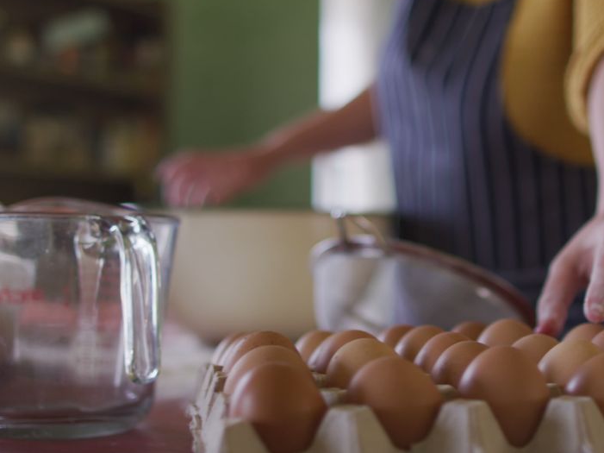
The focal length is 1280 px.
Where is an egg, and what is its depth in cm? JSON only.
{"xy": [507, 390], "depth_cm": 65.2}
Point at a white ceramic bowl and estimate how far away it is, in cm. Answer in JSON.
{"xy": [245, 270], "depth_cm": 123.4}
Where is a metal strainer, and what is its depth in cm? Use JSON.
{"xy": [402, 284], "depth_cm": 101.7}
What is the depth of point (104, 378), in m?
0.768
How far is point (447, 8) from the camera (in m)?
1.265
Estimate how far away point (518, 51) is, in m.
1.180
